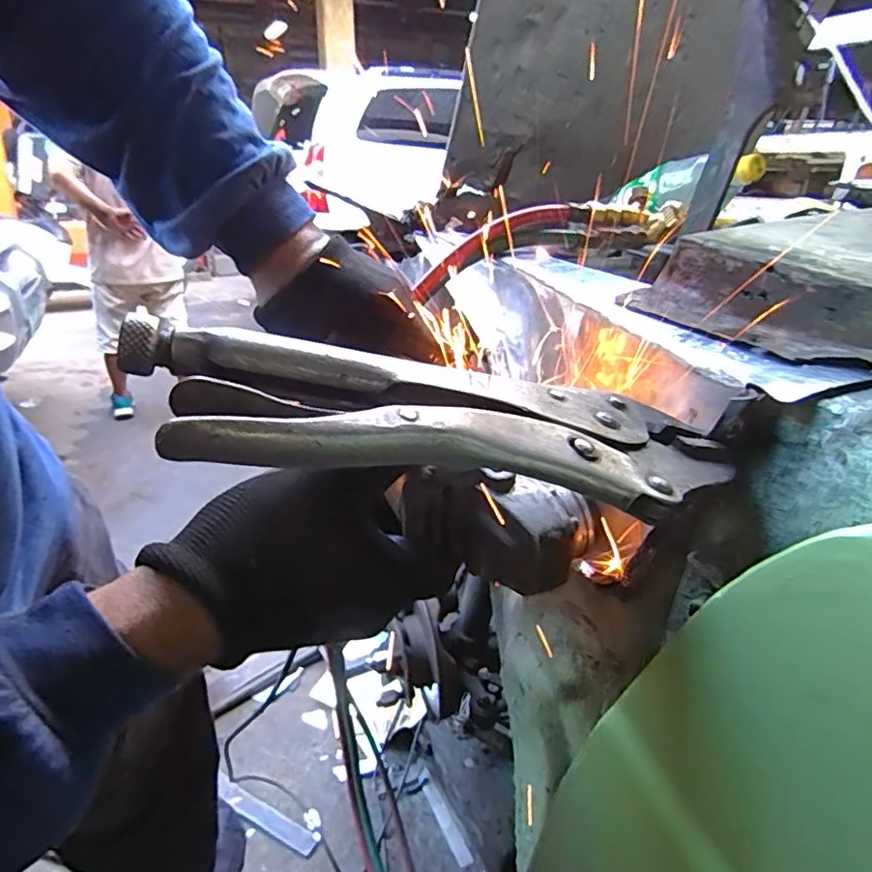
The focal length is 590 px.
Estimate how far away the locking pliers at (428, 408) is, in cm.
18.3
